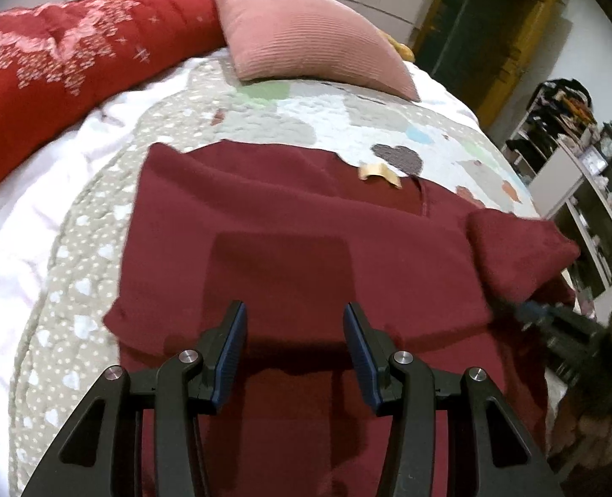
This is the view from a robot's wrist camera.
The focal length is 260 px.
- Please report the distance between the lens and pixel 152,374. Tell me briefly.
- Its depth is about 69 millimetres.
- Estimate depth: pixel 235,224. Tell me briefly.
- Maybe 164 millimetres.
- Pixel 399,326 or pixel 287,445, farther from camera? Tell me briefly.
- Pixel 399,326.
- From the camera, how far is pixel 99,225? Tell me briefly.
- About 151 millimetres from the camera.
- Of pixel 127,115 and pixel 499,362, which is a longer way from the camera? Tell me briefly.
- Pixel 127,115 is further.
- Find the distance between pixel 127,115 and pixel 99,225. Tell me briefly.
- Somewhere around 187 millimetres.
